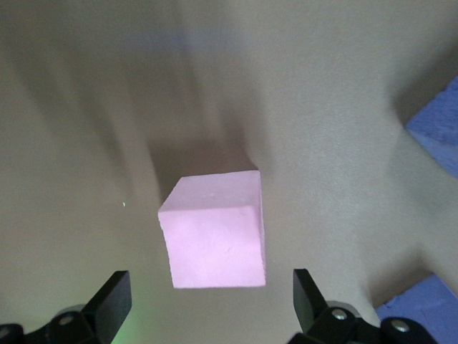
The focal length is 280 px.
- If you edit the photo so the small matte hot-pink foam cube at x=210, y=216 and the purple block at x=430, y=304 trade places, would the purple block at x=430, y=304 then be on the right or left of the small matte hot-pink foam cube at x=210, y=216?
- Left.
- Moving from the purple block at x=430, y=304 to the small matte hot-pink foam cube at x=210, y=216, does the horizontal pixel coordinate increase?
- No.
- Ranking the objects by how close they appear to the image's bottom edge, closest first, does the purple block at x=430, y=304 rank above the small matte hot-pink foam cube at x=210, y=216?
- Yes.
